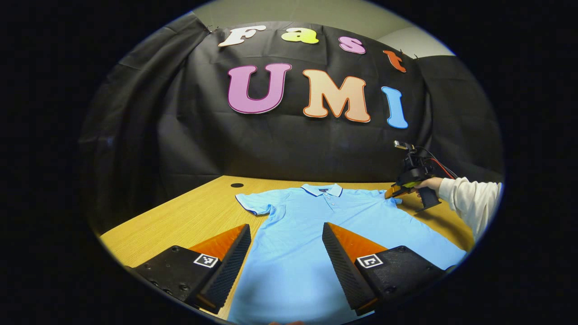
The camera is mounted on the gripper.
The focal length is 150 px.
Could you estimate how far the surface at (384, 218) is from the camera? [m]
approximately 0.287 m
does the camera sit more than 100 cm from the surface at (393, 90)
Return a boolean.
false
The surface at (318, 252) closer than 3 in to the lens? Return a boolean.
false
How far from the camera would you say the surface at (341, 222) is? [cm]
approximately 29.7 cm
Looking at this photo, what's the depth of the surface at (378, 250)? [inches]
approximately 3.0 in
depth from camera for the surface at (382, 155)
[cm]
approximately 63.8 cm
